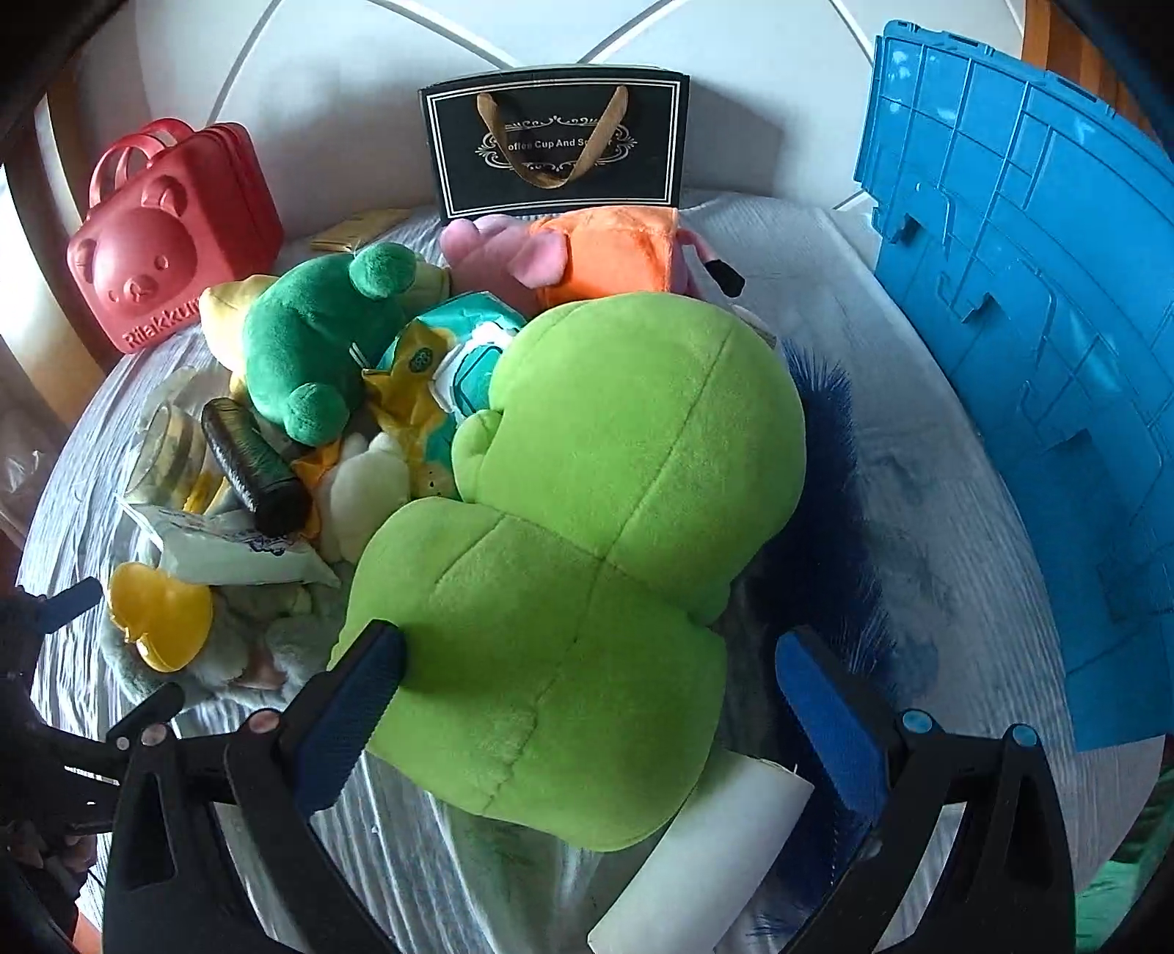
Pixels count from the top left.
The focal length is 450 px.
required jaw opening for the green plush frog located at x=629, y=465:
3.9 in
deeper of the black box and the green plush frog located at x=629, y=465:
the black box
